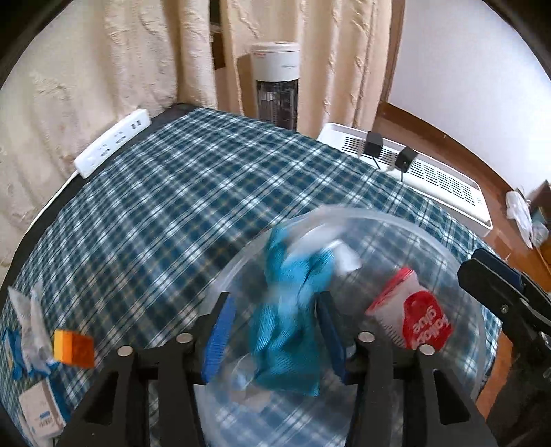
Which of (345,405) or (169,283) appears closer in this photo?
(345,405)

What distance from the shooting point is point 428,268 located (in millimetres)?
165

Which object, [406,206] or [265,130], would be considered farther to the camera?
[265,130]

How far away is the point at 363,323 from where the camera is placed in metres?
0.146

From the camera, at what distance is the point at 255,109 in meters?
0.487

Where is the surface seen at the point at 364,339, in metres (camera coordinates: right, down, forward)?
(0.034, 0.039, 0.072)

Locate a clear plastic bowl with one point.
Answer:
(448, 254)

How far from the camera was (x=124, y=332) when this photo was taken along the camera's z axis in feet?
0.466

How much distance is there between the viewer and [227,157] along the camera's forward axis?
0.253 meters

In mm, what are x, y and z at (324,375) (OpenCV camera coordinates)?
(34, 97, 129)

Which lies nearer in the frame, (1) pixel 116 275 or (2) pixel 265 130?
(1) pixel 116 275

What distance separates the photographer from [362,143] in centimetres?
47.9

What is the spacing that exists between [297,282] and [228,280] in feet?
0.157

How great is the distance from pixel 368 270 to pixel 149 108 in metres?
0.508

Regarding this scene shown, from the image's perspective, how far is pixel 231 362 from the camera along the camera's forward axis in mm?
135

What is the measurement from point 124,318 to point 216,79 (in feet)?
1.711

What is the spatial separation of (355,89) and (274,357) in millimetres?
1025

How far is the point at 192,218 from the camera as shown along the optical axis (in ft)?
0.665
